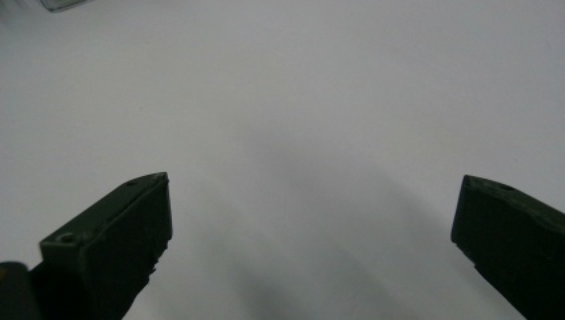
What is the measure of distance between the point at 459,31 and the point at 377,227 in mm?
190

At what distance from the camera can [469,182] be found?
0.271 ft

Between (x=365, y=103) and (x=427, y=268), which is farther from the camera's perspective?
(x=365, y=103)

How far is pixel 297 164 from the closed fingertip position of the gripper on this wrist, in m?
0.046

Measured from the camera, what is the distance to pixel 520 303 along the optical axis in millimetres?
69

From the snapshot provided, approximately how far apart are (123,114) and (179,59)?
0.061 meters

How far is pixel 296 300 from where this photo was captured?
11.9 cm

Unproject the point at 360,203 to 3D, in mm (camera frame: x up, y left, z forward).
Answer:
(-22, -39, 144)

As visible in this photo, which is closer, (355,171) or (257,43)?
(355,171)

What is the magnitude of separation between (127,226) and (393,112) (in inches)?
6.30

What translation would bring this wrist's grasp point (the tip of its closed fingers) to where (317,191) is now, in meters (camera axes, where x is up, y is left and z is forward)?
(-0.010, -0.009, 0.036)

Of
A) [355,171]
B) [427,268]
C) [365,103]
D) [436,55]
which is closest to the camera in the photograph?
[427,268]

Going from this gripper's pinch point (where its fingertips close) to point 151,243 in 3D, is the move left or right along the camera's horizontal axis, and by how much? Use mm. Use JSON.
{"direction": "left", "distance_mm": 44}

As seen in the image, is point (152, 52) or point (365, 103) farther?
point (152, 52)

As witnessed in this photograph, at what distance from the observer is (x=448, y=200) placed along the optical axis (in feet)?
0.471

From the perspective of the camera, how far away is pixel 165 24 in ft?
0.797

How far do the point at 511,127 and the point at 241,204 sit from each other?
0.537 feet

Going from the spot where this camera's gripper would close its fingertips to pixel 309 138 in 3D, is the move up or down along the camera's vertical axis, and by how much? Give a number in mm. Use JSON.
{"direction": "up", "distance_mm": 19}

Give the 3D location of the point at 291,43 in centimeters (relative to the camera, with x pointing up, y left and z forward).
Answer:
(9.0, -0.7, 22.4)

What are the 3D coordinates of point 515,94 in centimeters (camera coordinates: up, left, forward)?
(4.3, -15.2, 18.7)

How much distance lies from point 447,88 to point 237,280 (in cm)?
17.6

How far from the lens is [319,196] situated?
146 millimetres

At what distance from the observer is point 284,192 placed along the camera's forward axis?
0.148 m

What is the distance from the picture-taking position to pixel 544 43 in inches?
8.58

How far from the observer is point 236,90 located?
0.634 ft

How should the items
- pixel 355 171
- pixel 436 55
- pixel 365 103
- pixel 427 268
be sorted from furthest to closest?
pixel 436 55 → pixel 365 103 → pixel 355 171 → pixel 427 268

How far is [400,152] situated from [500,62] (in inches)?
4.78
